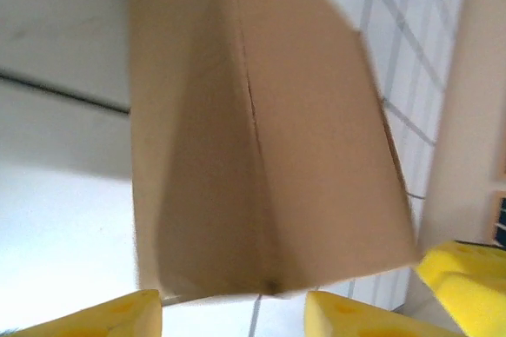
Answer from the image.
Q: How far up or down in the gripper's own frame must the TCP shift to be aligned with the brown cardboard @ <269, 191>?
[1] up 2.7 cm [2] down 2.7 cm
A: [1]
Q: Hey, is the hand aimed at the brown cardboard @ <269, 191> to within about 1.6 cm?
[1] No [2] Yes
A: [1]
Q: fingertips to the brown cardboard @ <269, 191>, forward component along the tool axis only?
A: 1.6 cm
